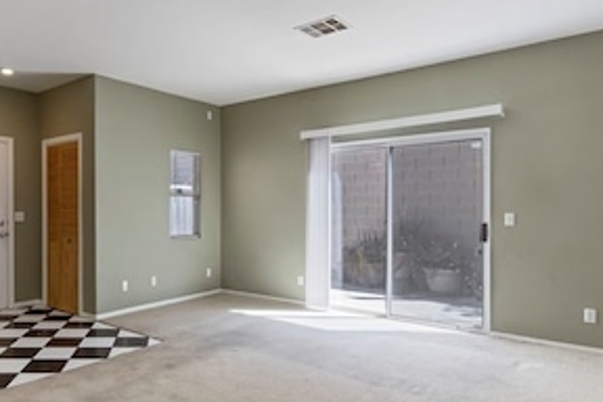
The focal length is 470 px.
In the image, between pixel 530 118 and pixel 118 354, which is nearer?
pixel 118 354

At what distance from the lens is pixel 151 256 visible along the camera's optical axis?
5.57 metres

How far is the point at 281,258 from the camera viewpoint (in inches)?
253

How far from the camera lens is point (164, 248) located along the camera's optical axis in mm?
5792

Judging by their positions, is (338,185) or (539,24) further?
(338,185)

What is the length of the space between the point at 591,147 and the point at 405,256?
6.13ft

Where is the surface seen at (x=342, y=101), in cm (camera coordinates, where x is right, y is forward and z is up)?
(34, 604, 118)

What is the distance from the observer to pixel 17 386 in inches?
112

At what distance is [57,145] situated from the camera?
205 inches

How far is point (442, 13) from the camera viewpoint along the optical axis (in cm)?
413

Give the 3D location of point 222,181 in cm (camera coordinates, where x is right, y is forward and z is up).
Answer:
(-125, 689, 29)

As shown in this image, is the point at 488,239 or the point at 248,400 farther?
the point at 488,239

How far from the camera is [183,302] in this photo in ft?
19.4

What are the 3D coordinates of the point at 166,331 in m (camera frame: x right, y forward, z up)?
(-1.39, 4.49, -1.31)

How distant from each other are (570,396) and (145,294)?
158 inches

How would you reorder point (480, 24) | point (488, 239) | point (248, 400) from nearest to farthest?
point (248, 400), point (480, 24), point (488, 239)

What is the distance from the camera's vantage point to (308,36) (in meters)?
4.33

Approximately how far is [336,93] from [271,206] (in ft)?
5.38

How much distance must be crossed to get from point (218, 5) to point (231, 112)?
3.38 meters

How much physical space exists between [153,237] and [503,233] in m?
3.67

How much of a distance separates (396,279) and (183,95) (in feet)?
11.3

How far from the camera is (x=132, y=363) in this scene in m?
3.52

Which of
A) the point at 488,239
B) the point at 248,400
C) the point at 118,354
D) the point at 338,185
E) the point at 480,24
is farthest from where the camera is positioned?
the point at 338,185
